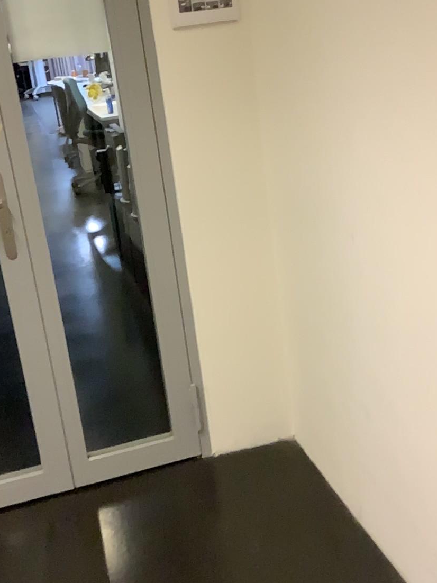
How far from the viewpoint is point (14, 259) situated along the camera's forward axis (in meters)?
2.70

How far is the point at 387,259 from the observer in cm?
201

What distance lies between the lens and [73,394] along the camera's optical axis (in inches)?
144

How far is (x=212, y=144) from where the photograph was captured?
9.00 feet

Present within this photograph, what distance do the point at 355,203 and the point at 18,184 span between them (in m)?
1.11

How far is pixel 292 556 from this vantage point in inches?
97.4

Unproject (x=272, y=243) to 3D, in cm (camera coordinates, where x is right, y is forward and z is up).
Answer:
(18, 289, 17)

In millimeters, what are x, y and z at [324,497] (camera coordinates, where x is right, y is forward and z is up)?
(340, 2733, -664)

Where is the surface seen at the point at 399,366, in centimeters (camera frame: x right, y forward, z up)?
(44, 206, -18)

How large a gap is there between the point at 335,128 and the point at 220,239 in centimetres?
79

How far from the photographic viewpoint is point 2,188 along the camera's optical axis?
104 inches

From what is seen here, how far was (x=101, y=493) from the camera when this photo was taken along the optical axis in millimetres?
2935

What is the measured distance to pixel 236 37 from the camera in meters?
2.65

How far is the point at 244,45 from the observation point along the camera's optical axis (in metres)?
2.66

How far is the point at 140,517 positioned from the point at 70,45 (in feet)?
4.98
